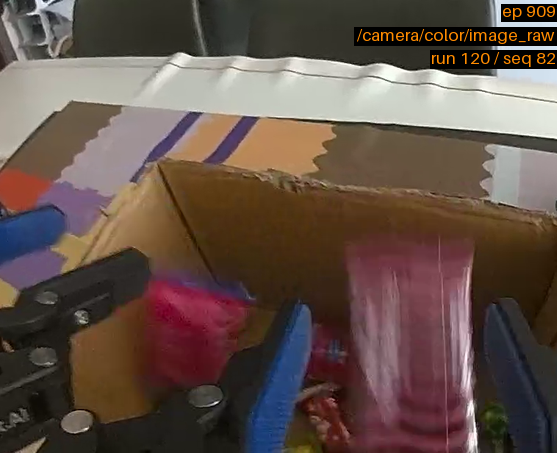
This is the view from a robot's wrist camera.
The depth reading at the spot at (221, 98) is 59.1 cm.
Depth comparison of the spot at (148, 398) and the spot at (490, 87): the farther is the spot at (490, 87).
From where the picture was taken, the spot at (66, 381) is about 9.9 cm away.
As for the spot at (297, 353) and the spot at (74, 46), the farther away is the spot at (74, 46).
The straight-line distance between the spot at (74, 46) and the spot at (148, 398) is 91.7 cm.
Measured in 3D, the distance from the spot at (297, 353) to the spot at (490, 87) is 49.8 cm.
